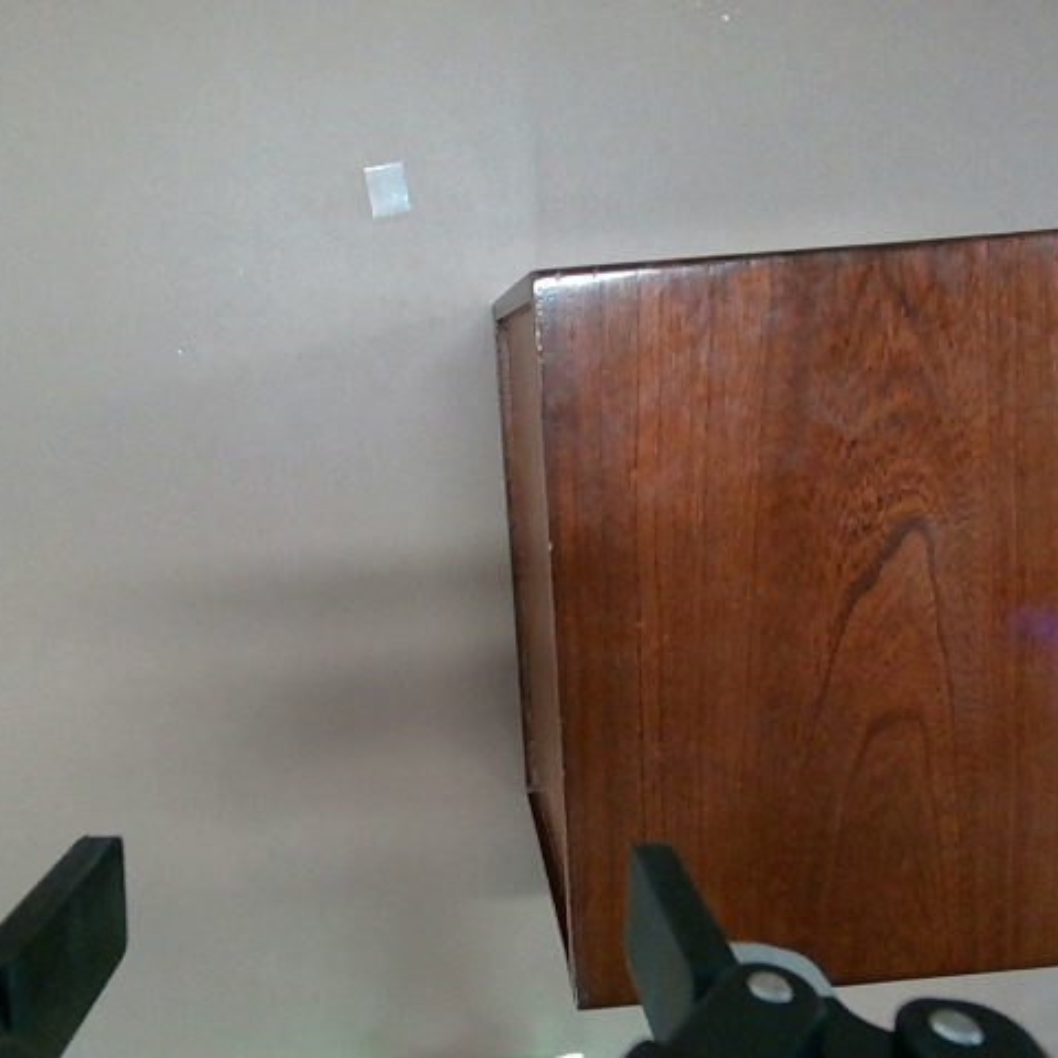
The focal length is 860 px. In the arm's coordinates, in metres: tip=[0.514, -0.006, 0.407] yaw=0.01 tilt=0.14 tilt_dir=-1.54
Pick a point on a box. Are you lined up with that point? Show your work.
Box: pixel (823, 598)
Spot straight below the gripper: (413, 495)
Offset right in the picture ≈ 0.180 m
Offset up in the picture ≈ -0.013 m
Picture right, in the arm's axes = (cos(yaw), sin(yaw)) = (cos(0.01), sin(0.01)) = (1.000, 0.010)
Picture up, in the arm's axes = (-sin(yaw), cos(yaw)) = (-0.010, 1.000)
Move = offset right × picture right + offset up × picture up = 0.180 × (1.000, 0.010) + (-0.013) × (-0.010, 1.000) = (0.180, -0.011) m
New position = tip + move = (0.514, -0.006) + (0.180, -0.011) = (0.694, -0.017) m
Length of the move = √(0.180² + (-0.011)²) = 0.180 m
Lined up (within 0.02 m)? 0.180 ≥ 0.02, so no
